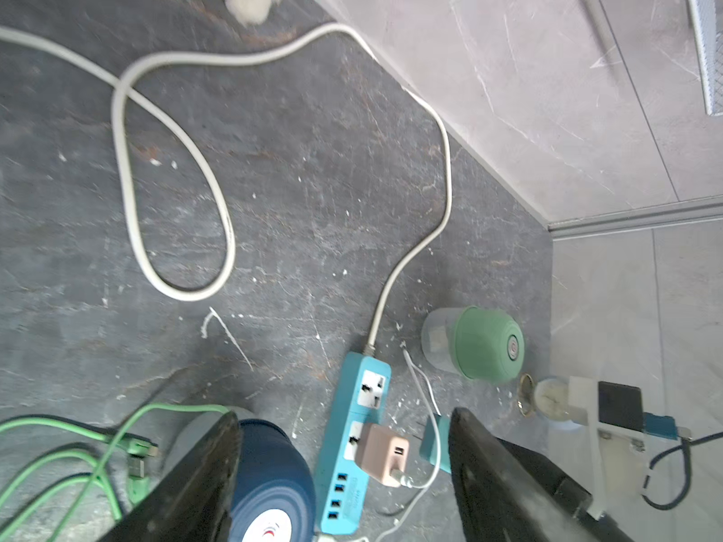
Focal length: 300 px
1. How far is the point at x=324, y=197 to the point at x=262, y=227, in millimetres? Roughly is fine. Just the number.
86
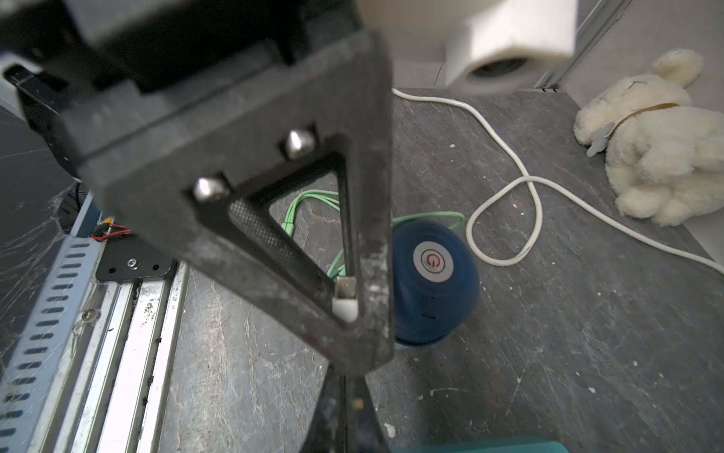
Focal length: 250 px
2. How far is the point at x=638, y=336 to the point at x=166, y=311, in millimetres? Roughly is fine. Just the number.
523
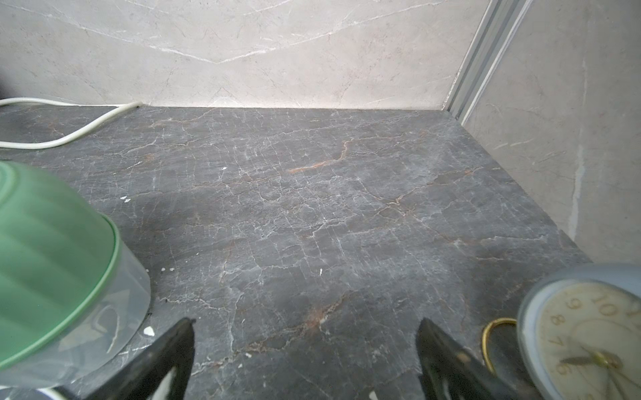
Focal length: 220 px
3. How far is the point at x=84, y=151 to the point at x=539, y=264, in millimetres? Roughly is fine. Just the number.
535
